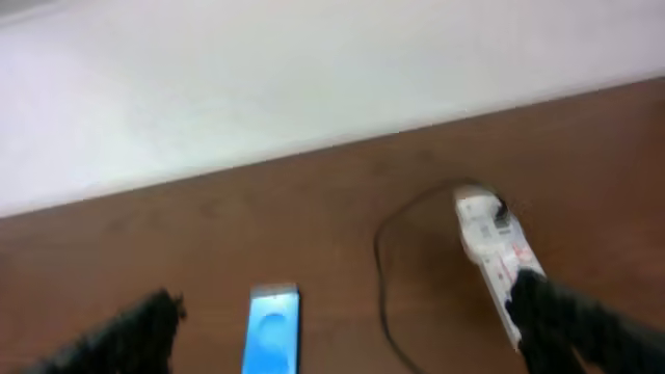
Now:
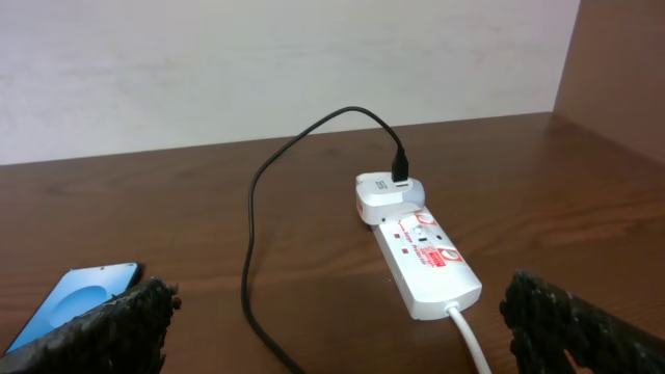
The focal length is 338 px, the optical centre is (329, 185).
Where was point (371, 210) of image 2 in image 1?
[477, 254]
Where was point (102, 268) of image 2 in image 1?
[274, 297]
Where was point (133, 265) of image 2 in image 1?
[295, 294]
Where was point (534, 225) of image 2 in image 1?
[632, 253]
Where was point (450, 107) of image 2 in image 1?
[548, 88]
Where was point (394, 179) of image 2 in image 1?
[496, 224]
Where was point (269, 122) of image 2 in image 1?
[364, 127]
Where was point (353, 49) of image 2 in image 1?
[446, 53]
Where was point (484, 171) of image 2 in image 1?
[584, 180]
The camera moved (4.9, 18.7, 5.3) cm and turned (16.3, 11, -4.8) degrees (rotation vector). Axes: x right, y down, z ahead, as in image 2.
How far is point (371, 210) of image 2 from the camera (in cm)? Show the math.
Same point in image 1: (477, 254)
Lens distortion: small
Without the rotation = (477, 254) rotated by (-16.3, -11, 4.8) degrees = (405, 366)
Shift in y = 366 - 210 = 156 px
Pixels from centre = 366 - 185 = 181 px
Depth = (focal length * move down - pixels from centre * move ahead) / shift = (338 * 18.7 - 181 * 5.3) / 156 = (6320.6 - 959.3) / 156 = 5361.3 / 156 = 34.4 cm
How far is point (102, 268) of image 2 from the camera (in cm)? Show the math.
Same point in image 1: (274, 297)
Lens distortion: small
Without the rotation = (274, 297) rotated by (-16.3, -11, 4.8) degrees = (173, 420)
Shift in y = 420 - 268 = 152 px
Pixels from centre = 420 - 185 = 235 px
Depth = (focal length * move down - pixels from centre * move ahead) / shift = (338 * 18.7 - 235 * 5.3) / 152 = (6320.6 - 1245.5) / 152 = 5075.1 / 152 = 33.4 cm
